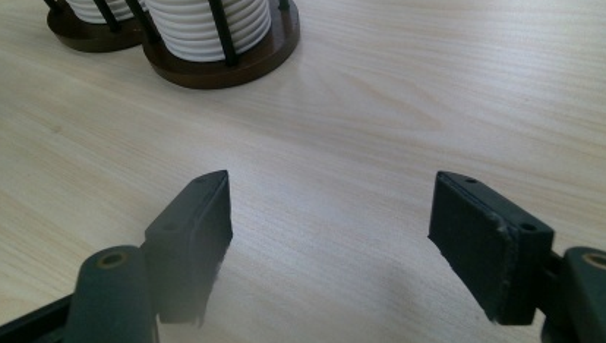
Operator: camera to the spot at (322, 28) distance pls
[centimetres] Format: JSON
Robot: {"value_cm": 22.2}
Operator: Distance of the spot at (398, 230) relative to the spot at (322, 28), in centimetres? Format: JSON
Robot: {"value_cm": 15.3}
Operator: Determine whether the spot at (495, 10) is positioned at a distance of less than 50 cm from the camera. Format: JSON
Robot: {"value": true}
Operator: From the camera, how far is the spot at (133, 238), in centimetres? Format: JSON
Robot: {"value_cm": 14.8}
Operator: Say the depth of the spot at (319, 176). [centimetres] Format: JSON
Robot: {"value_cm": 15.8}
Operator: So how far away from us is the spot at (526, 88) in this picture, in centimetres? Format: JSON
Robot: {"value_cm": 17.9}
